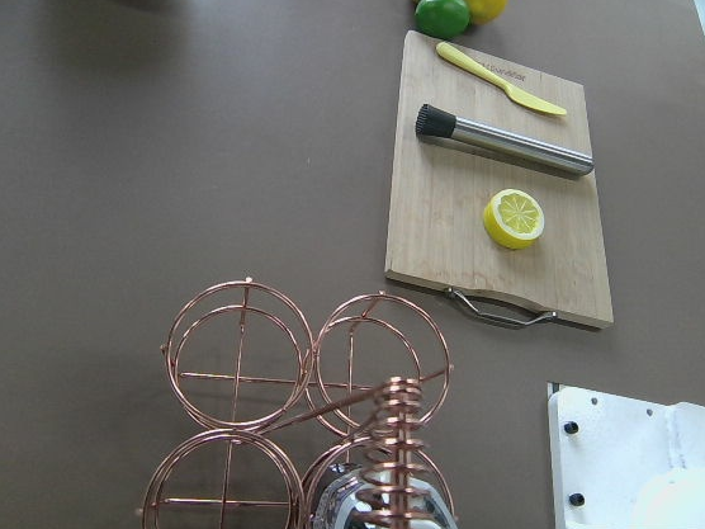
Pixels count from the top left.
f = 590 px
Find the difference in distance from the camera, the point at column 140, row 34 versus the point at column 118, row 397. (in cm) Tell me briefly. By about 15 cm.
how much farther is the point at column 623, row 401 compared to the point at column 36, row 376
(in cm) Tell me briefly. Around 12 cm, I think.
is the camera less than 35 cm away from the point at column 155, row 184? no
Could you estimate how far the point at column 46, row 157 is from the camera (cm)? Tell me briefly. 51 cm or so.
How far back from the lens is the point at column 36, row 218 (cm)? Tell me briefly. Around 48 cm.
